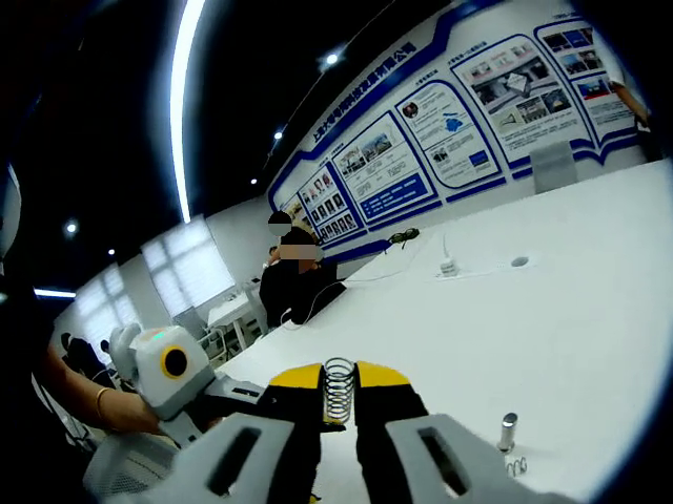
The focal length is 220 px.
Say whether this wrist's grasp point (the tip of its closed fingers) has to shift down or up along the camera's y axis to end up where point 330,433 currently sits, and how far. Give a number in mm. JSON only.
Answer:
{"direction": "down", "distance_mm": 157}

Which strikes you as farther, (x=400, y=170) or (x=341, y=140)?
(x=341, y=140)

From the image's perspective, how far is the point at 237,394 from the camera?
15.4 centimetres

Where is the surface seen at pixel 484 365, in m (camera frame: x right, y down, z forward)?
(0.171, 0.127, 0.200)

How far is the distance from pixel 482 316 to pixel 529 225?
15.54 inches

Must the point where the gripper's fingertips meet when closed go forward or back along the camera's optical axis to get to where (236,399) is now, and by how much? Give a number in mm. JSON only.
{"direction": "forward", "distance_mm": 23}

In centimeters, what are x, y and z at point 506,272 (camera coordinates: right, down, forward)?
(32.5, 2.5, 34.4)

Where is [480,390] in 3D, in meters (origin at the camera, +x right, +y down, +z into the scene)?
(0.151, 0.141, 0.173)

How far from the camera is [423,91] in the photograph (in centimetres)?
157.6

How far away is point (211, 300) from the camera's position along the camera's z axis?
3.948 meters

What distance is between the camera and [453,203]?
2.022 metres

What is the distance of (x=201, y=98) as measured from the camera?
5.276ft

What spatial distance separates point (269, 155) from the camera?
12.293ft

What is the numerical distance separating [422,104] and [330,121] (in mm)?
1328

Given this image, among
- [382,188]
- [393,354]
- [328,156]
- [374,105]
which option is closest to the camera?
[393,354]

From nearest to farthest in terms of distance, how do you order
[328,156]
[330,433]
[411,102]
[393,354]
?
[330,433] < [393,354] < [411,102] < [328,156]

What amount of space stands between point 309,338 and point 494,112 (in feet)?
7.057

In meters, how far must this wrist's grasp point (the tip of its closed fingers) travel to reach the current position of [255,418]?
0.081

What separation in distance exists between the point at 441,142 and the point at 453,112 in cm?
34.6

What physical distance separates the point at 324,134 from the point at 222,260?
3223 millimetres

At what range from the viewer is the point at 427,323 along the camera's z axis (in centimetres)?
35.5

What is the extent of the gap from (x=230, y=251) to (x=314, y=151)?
2.756 metres

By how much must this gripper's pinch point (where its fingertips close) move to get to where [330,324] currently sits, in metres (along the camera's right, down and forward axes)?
(-0.029, 0.111, 0.439)

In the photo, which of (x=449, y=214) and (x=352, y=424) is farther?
(x=449, y=214)

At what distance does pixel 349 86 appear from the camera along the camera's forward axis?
2060mm

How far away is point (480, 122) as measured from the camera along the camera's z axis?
138.4cm

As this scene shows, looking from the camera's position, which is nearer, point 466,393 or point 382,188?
point 466,393
